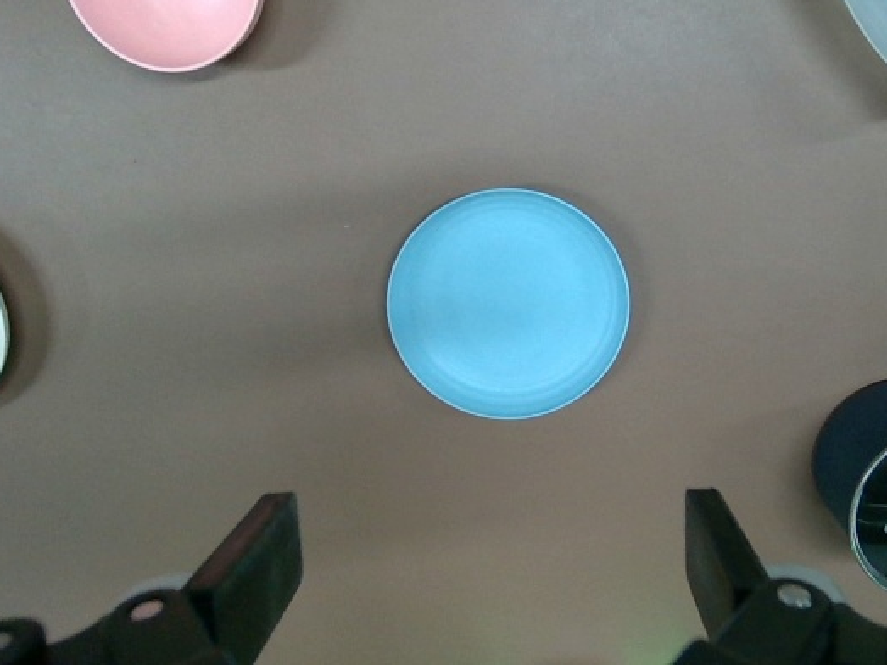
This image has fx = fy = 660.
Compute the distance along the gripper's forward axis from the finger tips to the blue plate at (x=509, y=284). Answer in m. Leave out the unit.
0.399
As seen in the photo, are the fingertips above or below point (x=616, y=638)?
above
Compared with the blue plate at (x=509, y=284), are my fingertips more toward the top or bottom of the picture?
bottom
